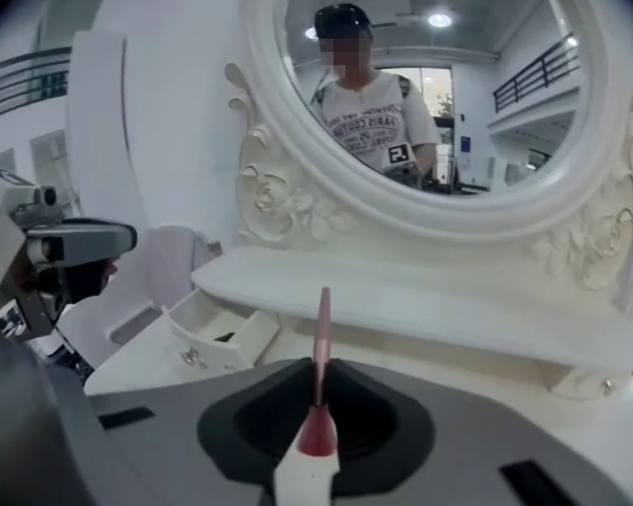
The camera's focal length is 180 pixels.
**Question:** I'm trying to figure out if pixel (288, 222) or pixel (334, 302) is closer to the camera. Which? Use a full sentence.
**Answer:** When pixel (288, 222) and pixel (334, 302) are compared by distance to the camera, the closer is pixel (334, 302).

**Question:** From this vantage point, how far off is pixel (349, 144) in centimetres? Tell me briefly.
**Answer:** The camera's distance to pixel (349, 144) comes out to 22.9 cm.

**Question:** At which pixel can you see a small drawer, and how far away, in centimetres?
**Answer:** (231, 339), 17.2 cm

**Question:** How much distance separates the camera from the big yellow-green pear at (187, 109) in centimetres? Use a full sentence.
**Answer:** I can't tell, because I don't see any big yellow-green pear.

